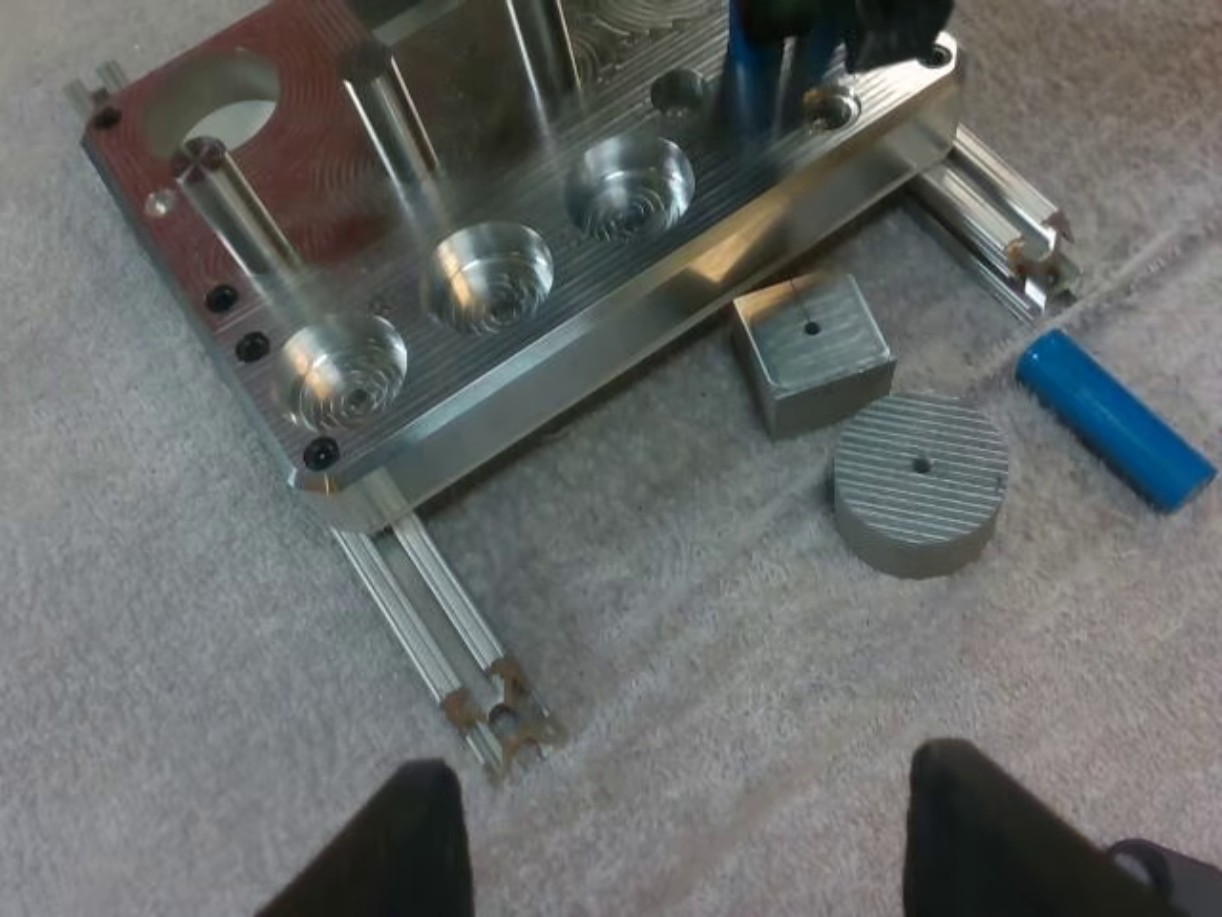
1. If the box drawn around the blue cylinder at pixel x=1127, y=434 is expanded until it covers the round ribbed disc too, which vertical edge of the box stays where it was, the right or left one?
right
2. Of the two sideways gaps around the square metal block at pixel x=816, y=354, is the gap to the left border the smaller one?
no
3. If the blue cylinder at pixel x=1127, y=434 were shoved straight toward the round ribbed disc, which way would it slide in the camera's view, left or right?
left
